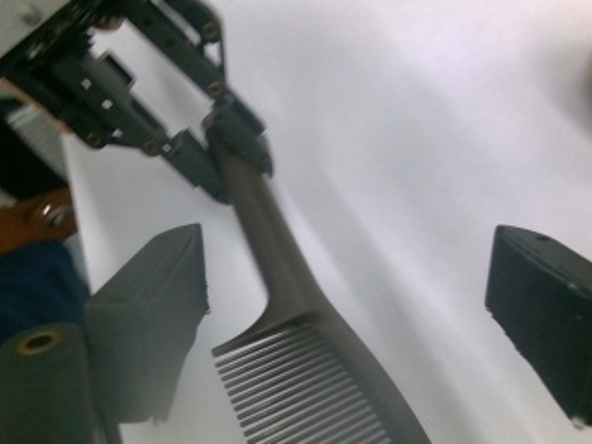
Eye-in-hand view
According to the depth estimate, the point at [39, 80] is 152 mm from the camera.
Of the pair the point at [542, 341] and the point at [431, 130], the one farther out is the point at [431, 130].
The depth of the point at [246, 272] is 213 mm.
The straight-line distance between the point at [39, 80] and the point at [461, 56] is 205 mm.
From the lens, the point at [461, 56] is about 222 mm away.
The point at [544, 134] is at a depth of 197 mm.
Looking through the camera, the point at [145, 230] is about 236 mm away.
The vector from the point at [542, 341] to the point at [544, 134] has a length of 157 mm.
